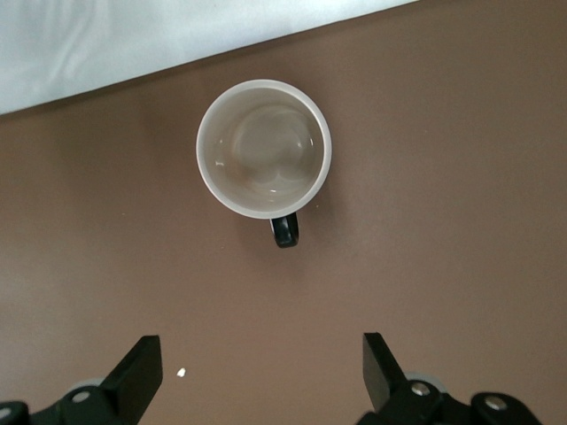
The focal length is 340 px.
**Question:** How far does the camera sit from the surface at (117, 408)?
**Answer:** About 108 mm.

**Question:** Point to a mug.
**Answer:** (264, 148)

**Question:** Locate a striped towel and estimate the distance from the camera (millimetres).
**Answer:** I don't see the striped towel anywhere in the frame.

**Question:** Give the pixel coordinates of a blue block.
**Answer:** This photo doesn't show any blue block.

